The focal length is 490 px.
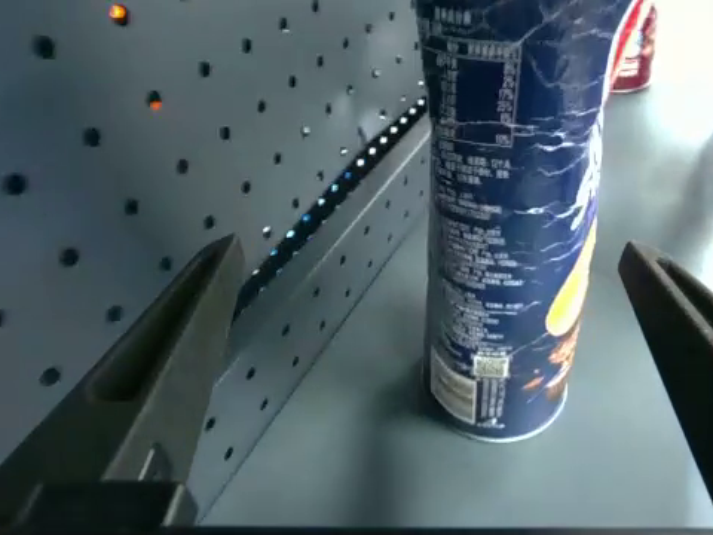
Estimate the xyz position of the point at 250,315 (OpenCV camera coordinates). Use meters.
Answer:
(-0.045, 0.021, 0.212)

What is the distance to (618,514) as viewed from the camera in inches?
7.09

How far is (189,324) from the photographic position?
0.313 feet

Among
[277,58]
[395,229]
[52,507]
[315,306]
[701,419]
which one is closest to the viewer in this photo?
[52,507]

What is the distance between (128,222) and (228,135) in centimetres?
5.3

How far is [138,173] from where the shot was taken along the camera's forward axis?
0.16m

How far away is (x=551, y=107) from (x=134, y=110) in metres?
0.12

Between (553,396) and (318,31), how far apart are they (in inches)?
7.36

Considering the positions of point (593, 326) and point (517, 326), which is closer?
point (517, 326)

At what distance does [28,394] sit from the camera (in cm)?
13.7

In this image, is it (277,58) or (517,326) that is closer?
(517,326)

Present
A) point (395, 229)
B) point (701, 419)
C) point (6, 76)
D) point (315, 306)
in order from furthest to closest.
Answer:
point (395, 229) > point (315, 306) > point (6, 76) > point (701, 419)

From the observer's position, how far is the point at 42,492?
66 mm

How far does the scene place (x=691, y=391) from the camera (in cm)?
8.9

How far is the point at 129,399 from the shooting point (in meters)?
0.09

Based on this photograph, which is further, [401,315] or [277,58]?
[401,315]

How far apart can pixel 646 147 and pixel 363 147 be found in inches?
10.22

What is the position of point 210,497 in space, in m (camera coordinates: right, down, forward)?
(-0.058, 0.092, 0.199)

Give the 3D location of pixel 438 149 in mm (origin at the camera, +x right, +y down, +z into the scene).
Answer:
(24, -34, 139)

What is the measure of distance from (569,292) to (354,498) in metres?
0.12

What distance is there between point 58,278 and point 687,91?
0.54 m

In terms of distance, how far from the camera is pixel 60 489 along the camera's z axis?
0.216 feet

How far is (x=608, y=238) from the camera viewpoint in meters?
0.30
